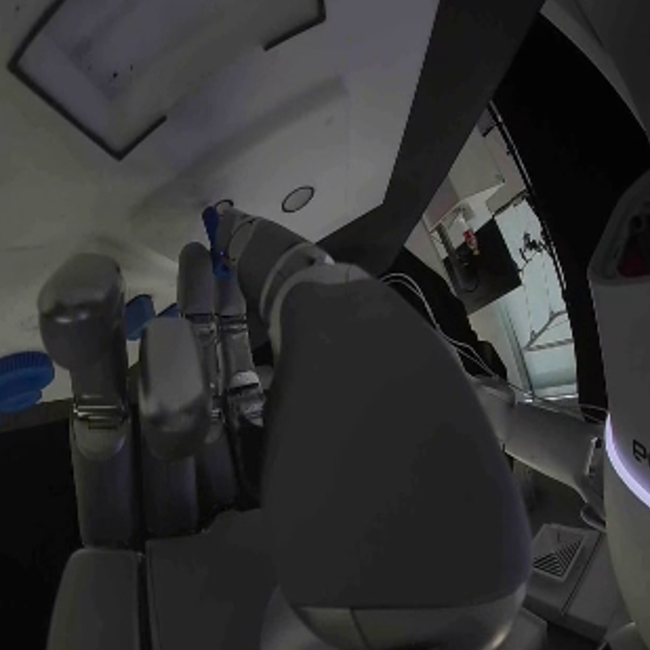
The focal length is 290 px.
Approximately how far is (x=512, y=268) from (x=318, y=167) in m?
1.684

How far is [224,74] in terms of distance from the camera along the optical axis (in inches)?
2.87

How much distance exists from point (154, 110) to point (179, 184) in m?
0.050

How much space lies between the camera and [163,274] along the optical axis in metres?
0.154

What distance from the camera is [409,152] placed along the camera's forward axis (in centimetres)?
20.0

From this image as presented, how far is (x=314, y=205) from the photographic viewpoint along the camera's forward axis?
0.188 meters

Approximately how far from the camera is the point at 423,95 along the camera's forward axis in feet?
0.472

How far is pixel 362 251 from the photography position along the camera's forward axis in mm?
390

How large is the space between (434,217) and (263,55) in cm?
160.2

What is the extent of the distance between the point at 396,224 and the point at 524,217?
2.964 metres

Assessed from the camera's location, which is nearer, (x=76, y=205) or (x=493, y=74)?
(x=76, y=205)

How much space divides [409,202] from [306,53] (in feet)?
0.833

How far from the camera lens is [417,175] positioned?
0.253 meters

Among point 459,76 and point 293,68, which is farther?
point 459,76

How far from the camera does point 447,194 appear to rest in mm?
1393

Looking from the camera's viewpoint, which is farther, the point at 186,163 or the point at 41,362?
the point at 41,362

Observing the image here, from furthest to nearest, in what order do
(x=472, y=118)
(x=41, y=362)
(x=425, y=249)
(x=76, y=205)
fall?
(x=425, y=249)
(x=472, y=118)
(x=41, y=362)
(x=76, y=205)

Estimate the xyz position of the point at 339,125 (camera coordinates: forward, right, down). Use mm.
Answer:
(128, 9, -79)

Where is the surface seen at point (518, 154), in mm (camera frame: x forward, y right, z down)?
(919, 776, -536)

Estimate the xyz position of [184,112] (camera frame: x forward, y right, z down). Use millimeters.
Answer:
(78, -46, -59)

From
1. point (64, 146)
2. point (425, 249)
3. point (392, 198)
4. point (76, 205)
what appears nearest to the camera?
point (64, 146)

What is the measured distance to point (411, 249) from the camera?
1.529 m

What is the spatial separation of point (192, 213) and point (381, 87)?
4.16 inches
